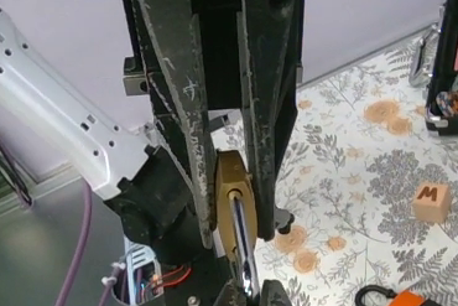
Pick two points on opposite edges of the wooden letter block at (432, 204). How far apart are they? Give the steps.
Physical size ≈ 4.1 cm
Opposite edges: (432, 182), (432, 222)
Size in pixels = 222 − 182 = 40 px
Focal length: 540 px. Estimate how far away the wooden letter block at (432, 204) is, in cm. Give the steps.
Distance from the camera = focal length × physical size / size in pixels = 540 × 4.1 / 40 = 55.4 cm
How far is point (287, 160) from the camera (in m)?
0.701
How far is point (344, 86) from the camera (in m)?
0.759
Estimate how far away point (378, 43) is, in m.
0.872
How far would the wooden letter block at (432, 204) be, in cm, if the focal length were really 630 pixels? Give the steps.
Distance from the camera = focal length × physical size / size in pixels = 630 × 4.1 / 40 = 64.6 cm
